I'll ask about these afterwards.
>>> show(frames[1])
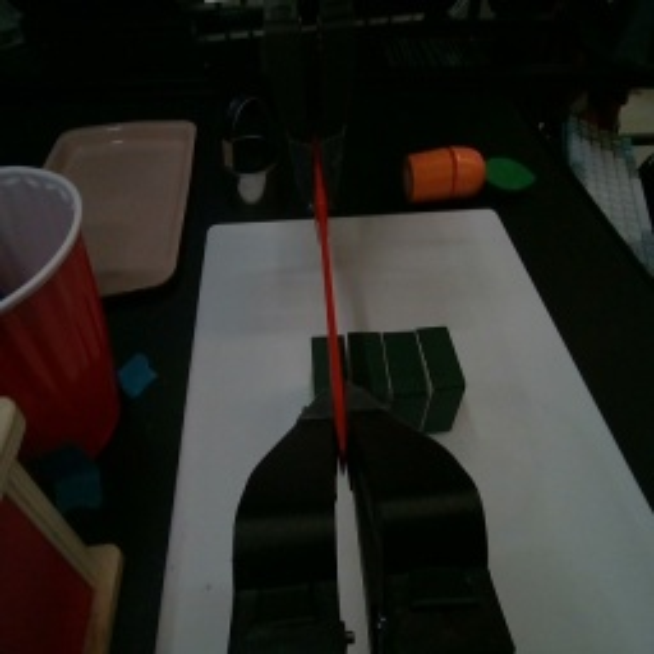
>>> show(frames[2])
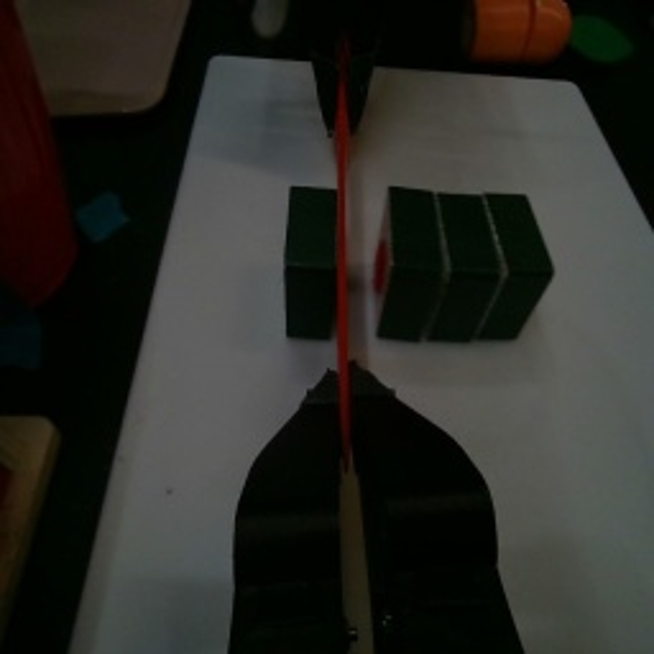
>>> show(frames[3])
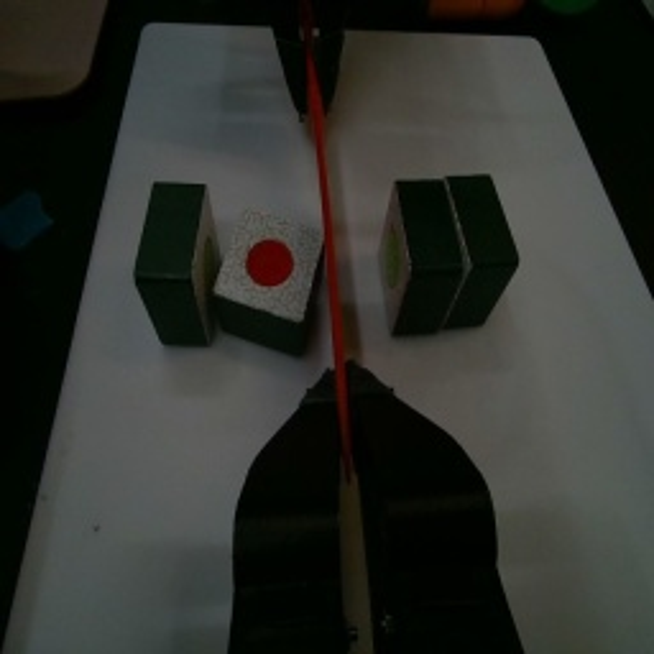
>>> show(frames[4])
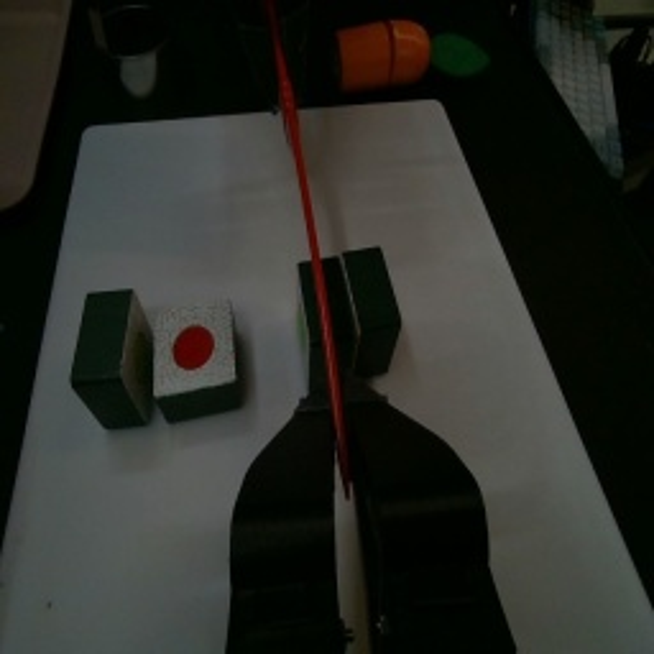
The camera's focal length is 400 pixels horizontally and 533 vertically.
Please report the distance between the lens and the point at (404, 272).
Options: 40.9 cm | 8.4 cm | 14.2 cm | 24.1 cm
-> 24.1 cm
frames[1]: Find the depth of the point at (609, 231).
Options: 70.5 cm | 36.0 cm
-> 36.0 cm
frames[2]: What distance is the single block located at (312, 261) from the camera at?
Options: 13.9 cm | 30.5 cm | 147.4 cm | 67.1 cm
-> 13.9 cm
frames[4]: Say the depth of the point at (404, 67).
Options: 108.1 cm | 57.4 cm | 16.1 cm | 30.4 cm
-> 30.4 cm
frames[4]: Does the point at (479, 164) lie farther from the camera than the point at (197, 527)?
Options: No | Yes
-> Yes
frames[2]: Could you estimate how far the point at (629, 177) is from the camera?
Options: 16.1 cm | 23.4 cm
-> 23.4 cm
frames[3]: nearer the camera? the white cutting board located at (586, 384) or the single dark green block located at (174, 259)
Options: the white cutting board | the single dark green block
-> the single dark green block
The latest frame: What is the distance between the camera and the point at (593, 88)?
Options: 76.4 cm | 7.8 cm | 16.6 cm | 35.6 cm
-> 35.6 cm
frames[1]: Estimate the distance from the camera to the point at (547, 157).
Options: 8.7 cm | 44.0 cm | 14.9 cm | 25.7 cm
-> 44.0 cm
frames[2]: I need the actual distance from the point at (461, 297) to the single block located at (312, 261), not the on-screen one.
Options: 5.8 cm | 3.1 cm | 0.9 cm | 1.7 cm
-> 5.8 cm
